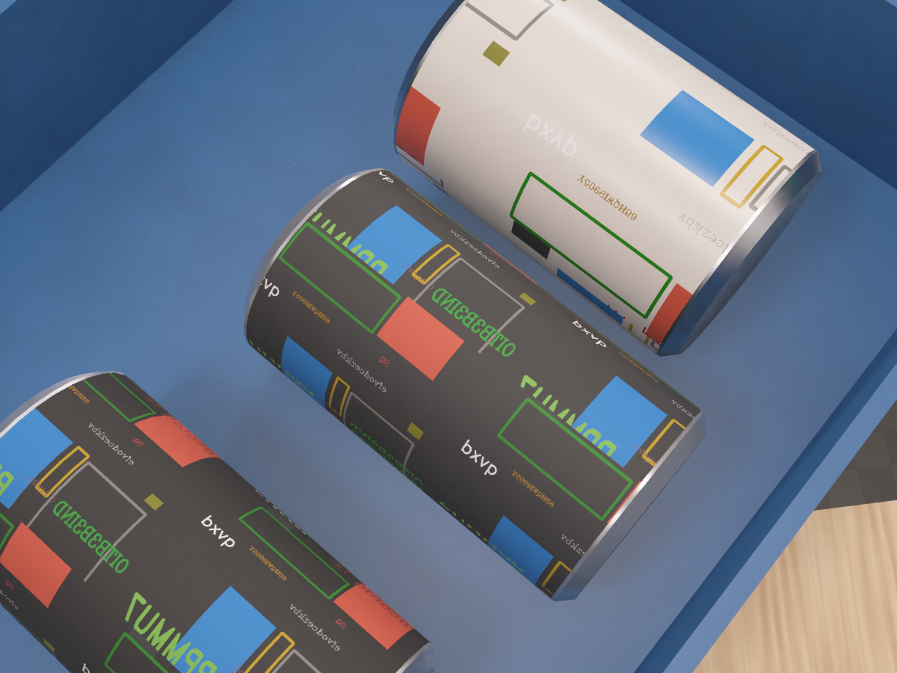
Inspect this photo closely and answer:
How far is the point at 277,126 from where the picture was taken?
0.398 metres

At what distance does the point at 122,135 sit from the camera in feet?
1.301

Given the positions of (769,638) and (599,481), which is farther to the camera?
(769,638)

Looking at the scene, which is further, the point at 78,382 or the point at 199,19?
the point at 199,19

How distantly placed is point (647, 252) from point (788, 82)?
11.3 centimetres

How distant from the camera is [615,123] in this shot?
31.5 cm

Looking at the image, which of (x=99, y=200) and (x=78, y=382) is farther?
(x=99, y=200)

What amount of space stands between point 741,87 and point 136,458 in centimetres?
24.2

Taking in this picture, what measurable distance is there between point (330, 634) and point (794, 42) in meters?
0.235

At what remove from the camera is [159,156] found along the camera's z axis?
0.394 m

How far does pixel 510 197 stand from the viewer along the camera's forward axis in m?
0.332

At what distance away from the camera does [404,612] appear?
0.341 metres

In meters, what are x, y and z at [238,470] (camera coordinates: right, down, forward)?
(-0.064, 0.041, 0.356)

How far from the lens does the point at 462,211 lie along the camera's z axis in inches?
15.24

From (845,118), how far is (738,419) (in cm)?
10.7

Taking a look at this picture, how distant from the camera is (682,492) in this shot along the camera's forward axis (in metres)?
0.354

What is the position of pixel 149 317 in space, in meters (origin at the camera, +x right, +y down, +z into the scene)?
(-0.096, -0.006, 0.373)

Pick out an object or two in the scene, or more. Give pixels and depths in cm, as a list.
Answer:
- can [469,378]: 29.8 cm
